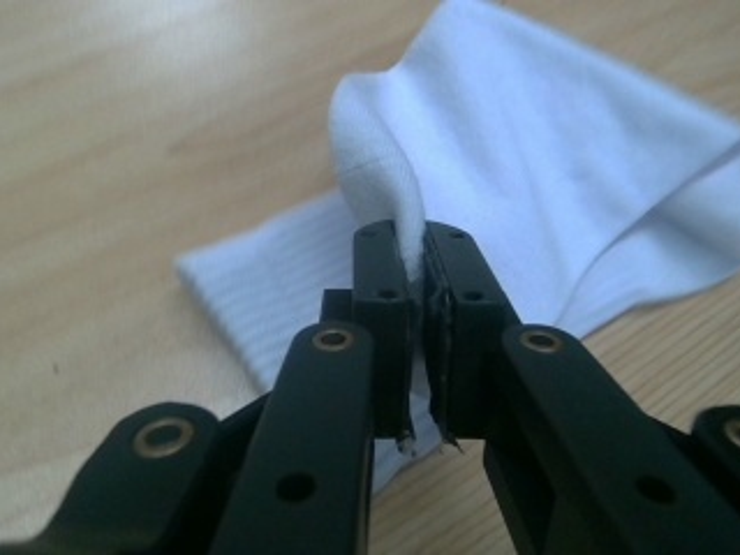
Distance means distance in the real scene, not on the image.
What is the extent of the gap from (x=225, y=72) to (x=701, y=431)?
6.12 inches

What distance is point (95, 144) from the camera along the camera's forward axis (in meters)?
0.14

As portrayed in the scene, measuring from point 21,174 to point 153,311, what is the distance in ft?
0.19

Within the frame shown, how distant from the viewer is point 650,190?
13.4cm

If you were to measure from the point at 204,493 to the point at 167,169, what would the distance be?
0.11 meters

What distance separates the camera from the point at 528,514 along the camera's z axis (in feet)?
0.23

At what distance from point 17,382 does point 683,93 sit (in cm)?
21.7

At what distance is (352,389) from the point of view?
0.07 metres

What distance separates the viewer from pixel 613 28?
18.0 cm

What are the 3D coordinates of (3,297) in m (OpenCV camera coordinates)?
(-0.092, 0.005, 0.126)

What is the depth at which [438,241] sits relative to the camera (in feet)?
0.33

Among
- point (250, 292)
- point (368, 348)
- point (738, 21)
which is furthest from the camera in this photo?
point (738, 21)

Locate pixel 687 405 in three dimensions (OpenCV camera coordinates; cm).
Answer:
(8.2, 3.3, 12.8)

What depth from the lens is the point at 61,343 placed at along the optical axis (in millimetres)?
122

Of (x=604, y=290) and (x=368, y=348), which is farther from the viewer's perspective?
(x=604, y=290)

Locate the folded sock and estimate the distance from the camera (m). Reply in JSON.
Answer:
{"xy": [579, 183], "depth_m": 0.130}

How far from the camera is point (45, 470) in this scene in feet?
0.36

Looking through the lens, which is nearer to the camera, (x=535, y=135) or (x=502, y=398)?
(x=502, y=398)
